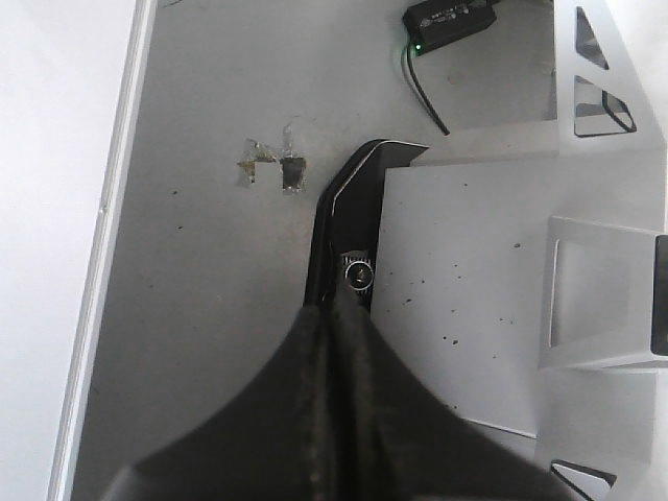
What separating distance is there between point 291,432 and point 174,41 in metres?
1.063

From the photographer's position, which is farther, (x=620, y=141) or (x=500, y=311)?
(x=500, y=311)

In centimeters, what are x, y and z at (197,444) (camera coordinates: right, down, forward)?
(-1.7, 2.7, 6.5)

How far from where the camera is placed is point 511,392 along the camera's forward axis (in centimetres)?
55.0

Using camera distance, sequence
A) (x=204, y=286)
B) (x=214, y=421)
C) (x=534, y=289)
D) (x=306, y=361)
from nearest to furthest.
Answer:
1. (x=214, y=421)
2. (x=306, y=361)
3. (x=534, y=289)
4. (x=204, y=286)

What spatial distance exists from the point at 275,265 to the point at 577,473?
2.175 feet

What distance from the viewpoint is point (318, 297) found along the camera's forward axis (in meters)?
0.952

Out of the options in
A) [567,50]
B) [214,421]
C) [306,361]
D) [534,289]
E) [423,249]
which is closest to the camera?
[214,421]

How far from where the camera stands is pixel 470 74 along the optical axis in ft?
3.687

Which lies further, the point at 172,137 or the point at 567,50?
the point at 172,137

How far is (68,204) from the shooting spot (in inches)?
12.43

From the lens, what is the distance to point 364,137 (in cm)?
106.4

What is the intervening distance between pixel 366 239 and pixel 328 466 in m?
0.833

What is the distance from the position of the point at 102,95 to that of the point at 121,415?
0.786 metres

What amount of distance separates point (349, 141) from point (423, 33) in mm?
274

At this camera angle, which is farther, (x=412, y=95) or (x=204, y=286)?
(x=412, y=95)

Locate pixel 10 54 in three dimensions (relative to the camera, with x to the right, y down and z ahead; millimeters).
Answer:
(-173, -92, 275)

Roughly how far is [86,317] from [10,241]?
0.073 metres

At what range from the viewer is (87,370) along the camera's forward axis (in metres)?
0.335

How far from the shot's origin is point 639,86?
40.4 cm

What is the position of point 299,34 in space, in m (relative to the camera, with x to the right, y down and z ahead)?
(-0.074, -0.396, 1.058)

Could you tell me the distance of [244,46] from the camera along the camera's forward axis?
40.67 inches

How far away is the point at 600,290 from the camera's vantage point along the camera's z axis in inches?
18.15
